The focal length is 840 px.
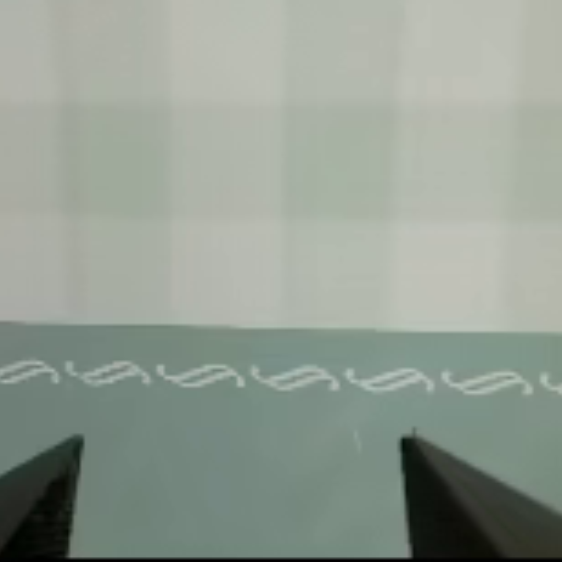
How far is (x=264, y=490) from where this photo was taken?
336mm

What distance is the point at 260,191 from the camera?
1.022 ft

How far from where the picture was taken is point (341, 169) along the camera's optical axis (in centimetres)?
30.9

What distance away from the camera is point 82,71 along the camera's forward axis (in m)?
0.30

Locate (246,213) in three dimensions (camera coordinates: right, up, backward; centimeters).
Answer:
(-1.3, 2.5, -31.3)

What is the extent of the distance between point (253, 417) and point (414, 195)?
0.11 meters

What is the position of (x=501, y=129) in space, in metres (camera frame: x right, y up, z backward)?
(0.079, 0.054, -0.306)

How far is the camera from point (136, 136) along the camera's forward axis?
0.31m

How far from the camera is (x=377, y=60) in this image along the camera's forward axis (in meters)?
0.30

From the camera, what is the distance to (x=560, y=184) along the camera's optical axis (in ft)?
1.02

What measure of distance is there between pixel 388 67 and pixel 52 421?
7.42 inches

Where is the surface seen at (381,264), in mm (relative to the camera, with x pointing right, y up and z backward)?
(38, 6, -318)

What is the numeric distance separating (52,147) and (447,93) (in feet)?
0.47

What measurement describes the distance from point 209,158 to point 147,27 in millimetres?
51

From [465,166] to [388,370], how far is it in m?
0.08

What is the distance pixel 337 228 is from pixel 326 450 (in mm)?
90

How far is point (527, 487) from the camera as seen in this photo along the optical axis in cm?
33.4

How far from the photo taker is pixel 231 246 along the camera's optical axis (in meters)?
0.32
